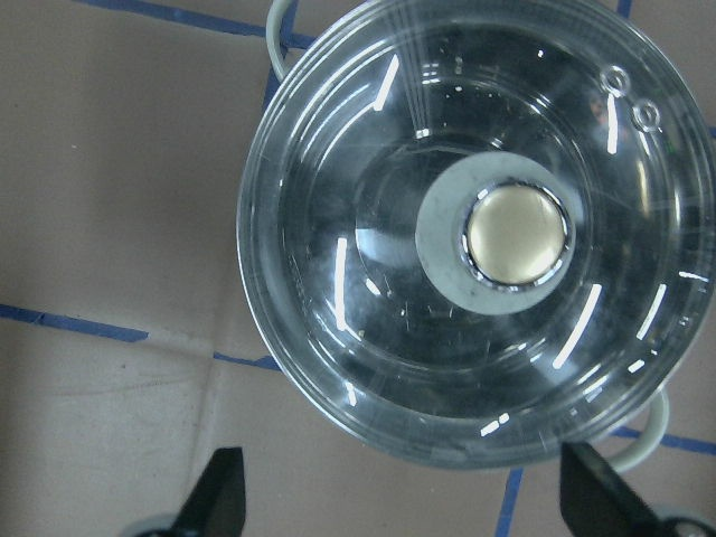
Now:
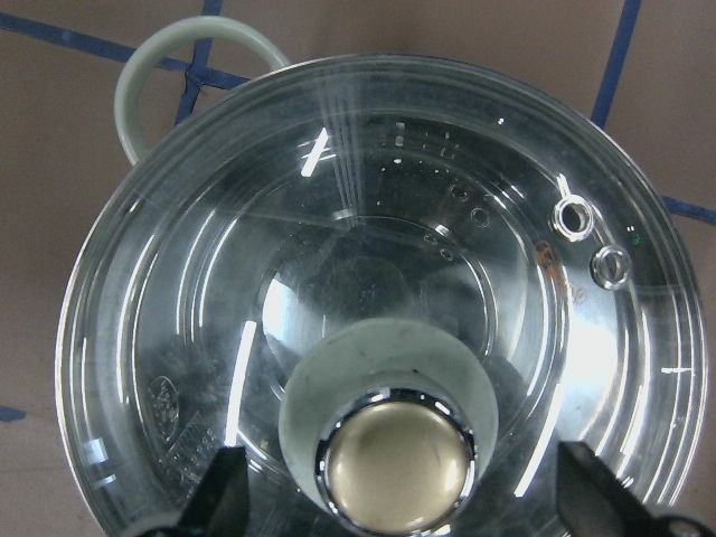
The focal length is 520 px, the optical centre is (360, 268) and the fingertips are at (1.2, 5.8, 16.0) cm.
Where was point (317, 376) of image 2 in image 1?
[443, 197]
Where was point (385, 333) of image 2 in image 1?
[487, 163]
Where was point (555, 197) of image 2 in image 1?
[597, 74]
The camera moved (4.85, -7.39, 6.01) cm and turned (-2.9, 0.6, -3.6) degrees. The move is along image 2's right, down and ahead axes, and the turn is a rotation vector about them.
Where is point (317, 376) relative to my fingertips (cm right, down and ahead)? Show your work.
In image 1: (443, 197)
Lens distortion: small
With the camera's turn undone = (443, 197) rotated by (2.9, -0.6, 3.6) degrees = (443, 175)
Parallax in y = 175 - 376 = -201 px
Pixels from centre = 175 - 268 = -93 px
Depth = (focal length × move down - pixels from centre × move ahead) / parallax = (520 × (-7.39) - (-93) × 6.01) / (-201) = (-3842.8 - (-558.93)) / (-201) = -3283.87 / (-201) = 16.3 cm
Right of the camera = (x - centre x) × depth / focal length = (317 - 360) × 16.3 / 520 = -1.3 cm
Down from the camera = (y - centre y) × depth / focal length = (376 - 268) × 16.3 / 520 = 3.4 cm
Offset = (right, down, depth) - fingertips = (-1.3, 3.4, 16.3) - (1.2, 5.8, 16.0) = (-2.5, -2.4, 0.3) cm
Is that point where the fingertips would close? no
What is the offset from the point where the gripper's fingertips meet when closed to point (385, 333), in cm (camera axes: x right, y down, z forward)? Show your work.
In image 1: (487, 163)
Lens distortion: small
With the camera's turn undone = (487, 163) rotated by (2.9, -0.6, 3.6) degrees = (490, 144)
Parallax in y = 144 - 333 = -189 px
Pixels from centre = 144 - 268 = -124 px
Depth = (focal length × move down - pixels from centre × move ahead) / parallax = (520 × (-7.39) - (-124) × 6.01) / (-189) = (-3842.8 - (-745.24)) / (-189) = -3097.56 / (-189) = 16.4 cm
Right of the camera = (x - centre x) × depth / focal length = (385 - 360) × 16.4 / 520 = 0.8 cm
Down from the camera = (y - centre y) × depth / focal length = (333 - 268) × 16.4 / 520 = 2.0 cm
Offset = (right, down, depth) - fingertips = (0.8, 2.0, 16.4) - (1.2, 5.8, 16.0) = (-0.4, -3.8, 0.4) cm
Is that point where the fingertips would close? no
